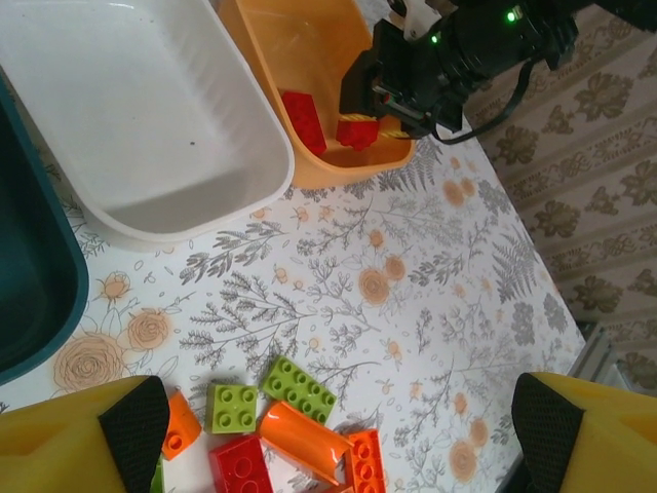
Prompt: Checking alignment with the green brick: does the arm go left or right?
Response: left

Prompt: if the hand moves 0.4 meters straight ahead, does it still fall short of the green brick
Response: no

